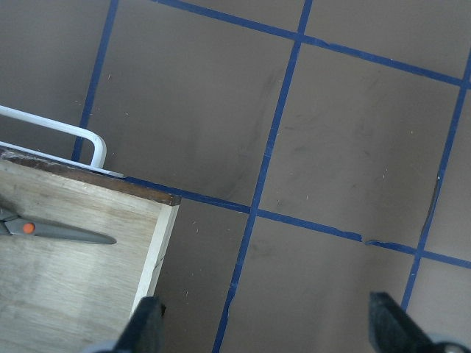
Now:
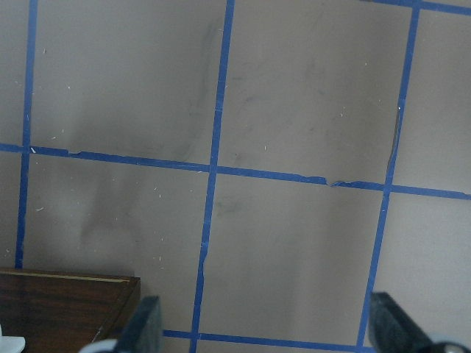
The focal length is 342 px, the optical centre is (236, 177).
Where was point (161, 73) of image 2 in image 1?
[218, 113]
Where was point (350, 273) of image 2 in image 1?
hidden
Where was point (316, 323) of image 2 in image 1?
out of view
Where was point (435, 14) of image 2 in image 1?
out of view
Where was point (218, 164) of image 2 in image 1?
[259, 207]
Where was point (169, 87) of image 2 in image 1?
[223, 127]
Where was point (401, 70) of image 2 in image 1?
[444, 142]
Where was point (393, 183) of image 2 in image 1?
[425, 249]
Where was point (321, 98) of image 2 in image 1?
[367, 158]
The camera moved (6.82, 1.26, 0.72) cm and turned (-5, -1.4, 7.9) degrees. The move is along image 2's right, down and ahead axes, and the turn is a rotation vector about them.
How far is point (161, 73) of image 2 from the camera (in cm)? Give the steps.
Match in image 1: (218, 113)
Lens distortion: small
Without the rotation = (218, 113) rotated by (5, 1.4, -7.9) degrees = (215, 84)
Disparity in x = 215 − 161 = 54 px
Pixels from centre = 215 − 236 = -21 px
Depth = (focal length × move right − pixels from centre × move ahead) / disparity = (342 × 6.82 − (-21) × 0.72) / 54 = (2332.44 − (-15.12)) / 54 = 2347.56 / 54 = 43.5 cm
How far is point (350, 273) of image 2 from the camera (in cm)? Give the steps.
Match in image 1: hidden, so can't triangulate
Depth ≈ 47.8 cm
